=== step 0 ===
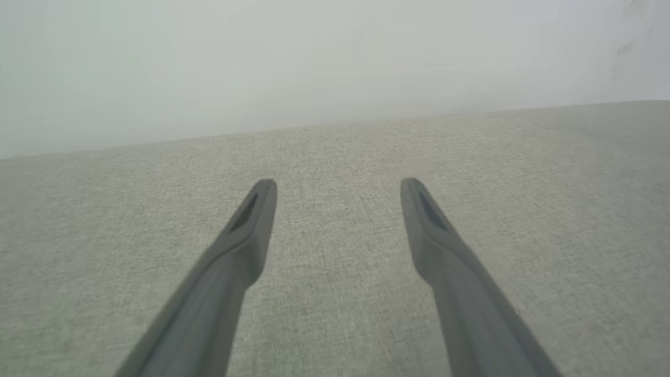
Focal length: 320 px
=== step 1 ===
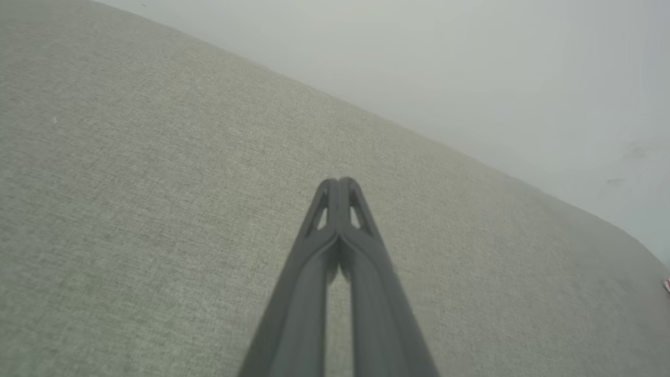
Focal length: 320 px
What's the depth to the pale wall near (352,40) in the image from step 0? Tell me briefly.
About 464 mm.

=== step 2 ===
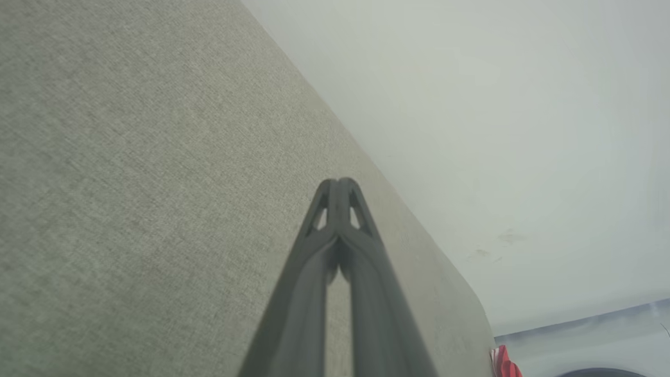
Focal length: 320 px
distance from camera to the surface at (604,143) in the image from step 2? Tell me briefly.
Looks like 626 mm.

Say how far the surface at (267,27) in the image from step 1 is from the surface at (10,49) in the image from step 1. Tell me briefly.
approx 409 mm

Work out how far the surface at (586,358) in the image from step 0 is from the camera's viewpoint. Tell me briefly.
132 mm, roughly.

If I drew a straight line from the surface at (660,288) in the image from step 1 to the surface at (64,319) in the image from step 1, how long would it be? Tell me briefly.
675 mm

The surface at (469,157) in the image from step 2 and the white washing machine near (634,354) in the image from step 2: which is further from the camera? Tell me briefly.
The white washing machine near (634,354) in the image from step 2 sits farther back.

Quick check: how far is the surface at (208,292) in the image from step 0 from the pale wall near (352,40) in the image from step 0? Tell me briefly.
roughly 467 mm

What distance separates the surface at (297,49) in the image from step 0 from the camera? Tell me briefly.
Its depth is about 458 mm.

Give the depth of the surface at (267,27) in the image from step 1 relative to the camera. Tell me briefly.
Depth: 587 mm.

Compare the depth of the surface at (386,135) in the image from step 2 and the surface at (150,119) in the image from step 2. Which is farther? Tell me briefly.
That's the surface at (386,135) in the image from step 2.

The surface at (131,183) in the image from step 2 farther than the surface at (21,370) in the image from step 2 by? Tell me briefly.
It's 51 mm farther away.

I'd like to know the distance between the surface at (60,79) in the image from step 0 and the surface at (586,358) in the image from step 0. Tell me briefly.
Approximately 616 mm.

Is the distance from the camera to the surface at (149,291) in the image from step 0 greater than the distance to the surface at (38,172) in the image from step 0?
no

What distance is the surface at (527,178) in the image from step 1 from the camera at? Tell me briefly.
Somewhere near 749 mm.

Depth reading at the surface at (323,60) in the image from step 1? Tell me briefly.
616 mm or so.

